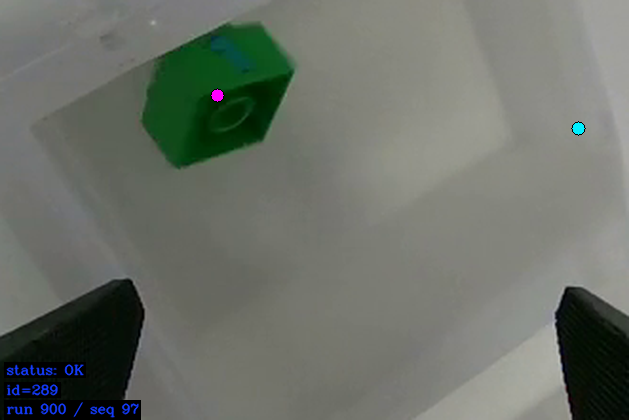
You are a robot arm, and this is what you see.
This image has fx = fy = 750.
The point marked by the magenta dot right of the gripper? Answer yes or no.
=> No
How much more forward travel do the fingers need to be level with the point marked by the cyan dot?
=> Around 0.139 m
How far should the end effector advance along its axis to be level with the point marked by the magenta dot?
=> Around 0.080 m
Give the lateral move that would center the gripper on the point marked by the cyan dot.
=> Right by 0.087 m
